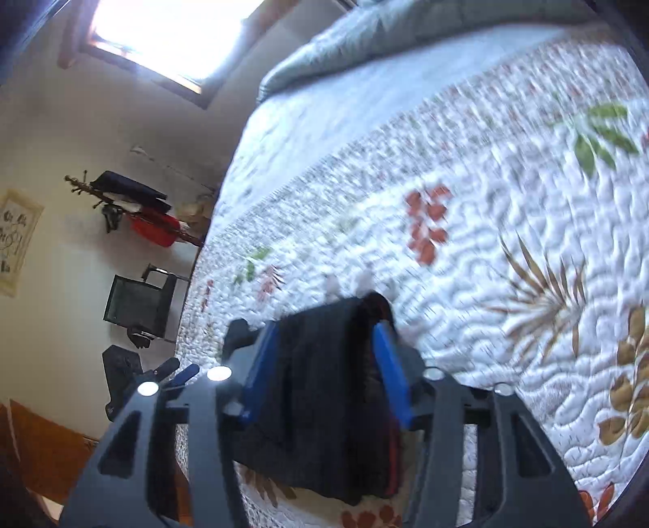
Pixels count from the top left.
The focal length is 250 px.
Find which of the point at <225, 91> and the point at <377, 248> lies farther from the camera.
The point at <225, 91>.
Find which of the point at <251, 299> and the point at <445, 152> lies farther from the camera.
The point at <251, 299>.
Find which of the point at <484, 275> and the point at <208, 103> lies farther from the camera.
The point at <208, 103>.
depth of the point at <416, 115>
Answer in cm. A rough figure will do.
32 centimeters.
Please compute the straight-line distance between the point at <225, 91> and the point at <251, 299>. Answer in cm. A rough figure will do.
196 centimeters.
